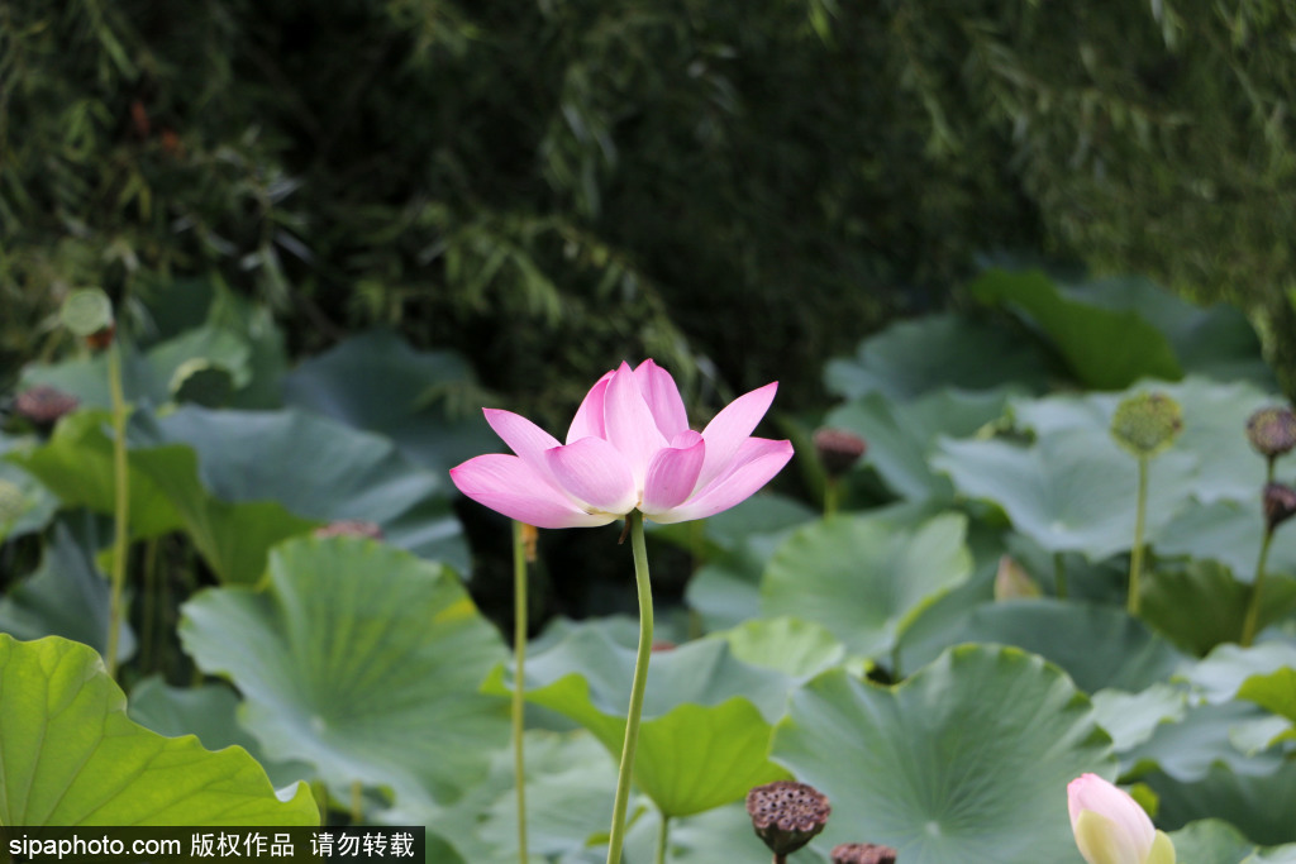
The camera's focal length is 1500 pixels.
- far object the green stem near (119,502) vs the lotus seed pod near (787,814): green stem
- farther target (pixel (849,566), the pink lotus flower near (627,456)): pixel (849,566)
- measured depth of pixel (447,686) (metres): 1.73
